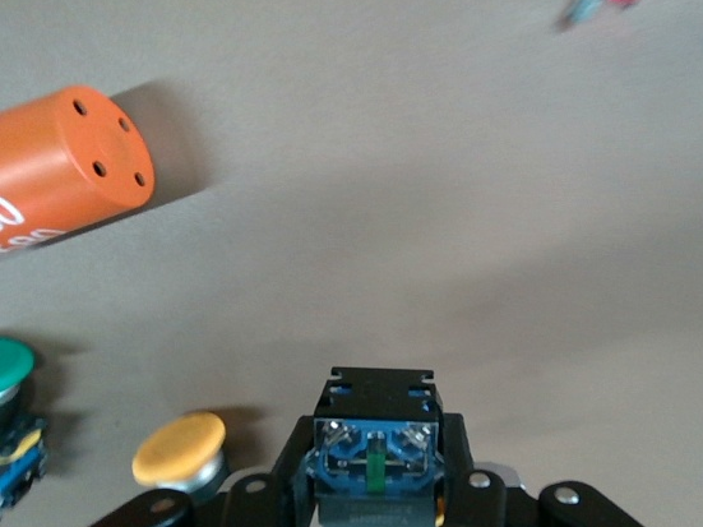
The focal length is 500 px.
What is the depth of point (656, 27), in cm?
18.1
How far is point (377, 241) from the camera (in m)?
0.208
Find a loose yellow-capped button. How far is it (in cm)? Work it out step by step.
Position in the image: (180, 451)
Opposite edges: (147, 440), (224, 463)
Size in the image = √((224 - 147)² + (463 - 440)²) = 80 px
Real size ≈ 3.5 cm
Distance = focal length × real size / size in the image = 500 × 3.5 / 80 = 21.9 cm
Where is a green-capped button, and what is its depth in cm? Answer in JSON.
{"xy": [13, 378], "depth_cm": 20.8}
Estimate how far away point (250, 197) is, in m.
0.203
